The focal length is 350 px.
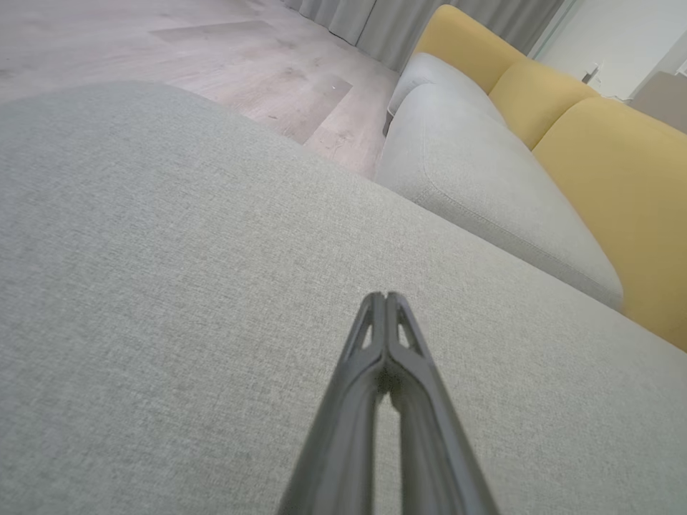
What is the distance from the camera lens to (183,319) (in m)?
0.187

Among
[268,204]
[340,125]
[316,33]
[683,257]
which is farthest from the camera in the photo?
[316,33]

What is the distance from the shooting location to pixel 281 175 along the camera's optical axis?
334 mm

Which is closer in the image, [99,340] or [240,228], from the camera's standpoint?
[99,340]

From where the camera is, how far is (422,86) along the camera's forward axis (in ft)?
4.748

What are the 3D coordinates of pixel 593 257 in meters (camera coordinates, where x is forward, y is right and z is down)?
(0.703, 0.545, -0.001)

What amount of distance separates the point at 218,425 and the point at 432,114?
3.362 feet

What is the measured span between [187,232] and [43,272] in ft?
0.243

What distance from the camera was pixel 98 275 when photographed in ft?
0.619

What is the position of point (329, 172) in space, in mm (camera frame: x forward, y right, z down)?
(393, -14, -93)

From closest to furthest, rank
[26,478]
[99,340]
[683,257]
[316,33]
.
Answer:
[26,478] → [99,340] → [683,257] → [316,33]

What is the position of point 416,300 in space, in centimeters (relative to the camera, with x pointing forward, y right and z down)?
(26.9, 5.8, 3.4)

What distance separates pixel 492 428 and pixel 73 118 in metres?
0.378

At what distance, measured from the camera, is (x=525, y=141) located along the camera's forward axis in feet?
5.199

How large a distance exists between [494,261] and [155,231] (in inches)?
13.45

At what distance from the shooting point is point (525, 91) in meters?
1.846

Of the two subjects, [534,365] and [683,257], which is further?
[683,257]

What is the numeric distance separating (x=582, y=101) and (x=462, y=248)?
144.9 cm

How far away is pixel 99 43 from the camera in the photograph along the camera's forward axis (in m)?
1.180

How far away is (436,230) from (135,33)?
1.524m

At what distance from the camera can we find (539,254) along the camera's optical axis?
639mm

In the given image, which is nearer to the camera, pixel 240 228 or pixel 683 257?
pixel 240 228

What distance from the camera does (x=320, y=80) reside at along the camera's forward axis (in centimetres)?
200.6
